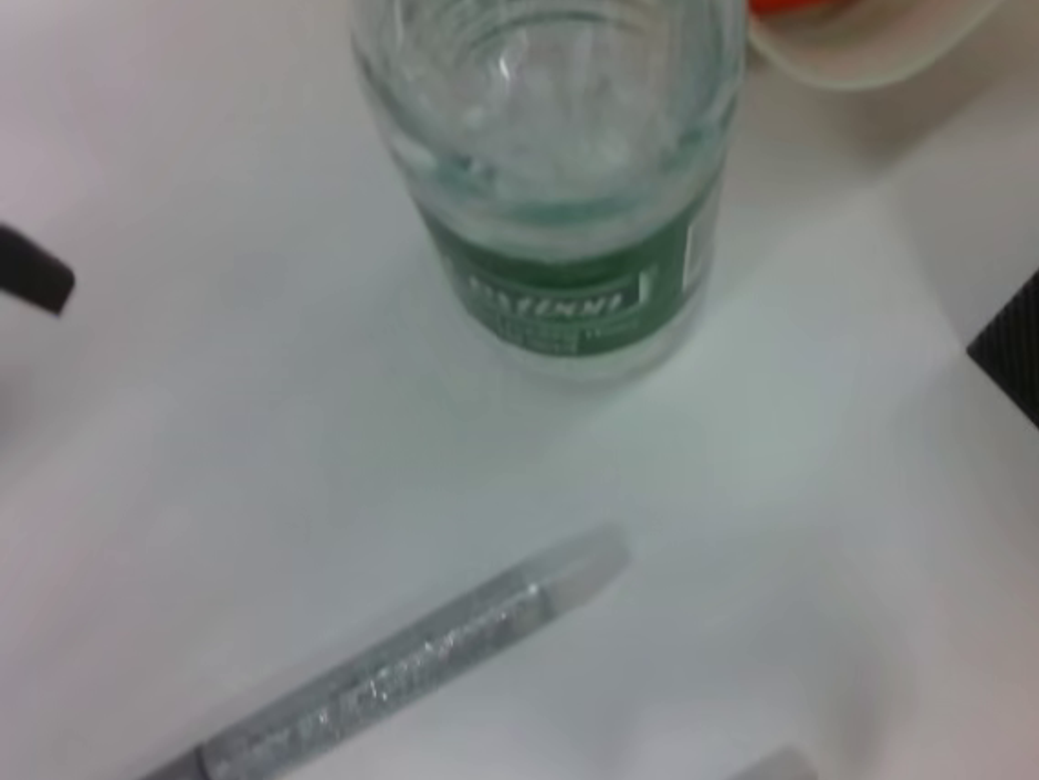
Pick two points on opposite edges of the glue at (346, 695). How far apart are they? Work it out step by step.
Real size: about 1.4 cm
Opposite edges: (331, 668), (364, 727)
Apparent size = sqrt((364 - 331)^2 + (727 - 668)^2) = 68 px
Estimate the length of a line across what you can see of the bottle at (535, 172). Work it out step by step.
Real size: about 5.3 cm
Opposite edges: (400, 172), (722, 172)
Apparent size = 722 - 400 = 322 px
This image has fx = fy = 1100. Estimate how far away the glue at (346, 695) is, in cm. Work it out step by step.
Distance from the camera = focal length * real size / apparent size = 1100 * 1.4 / 68 = 22.6 cm
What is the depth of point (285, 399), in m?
0.26
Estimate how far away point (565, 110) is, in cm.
15.1
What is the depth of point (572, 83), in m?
0.15
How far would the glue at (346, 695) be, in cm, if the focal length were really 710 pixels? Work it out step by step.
Distance from the camera = focal length * real size / apparent size = 710 * 1.4 / 68 = 14.6 cm
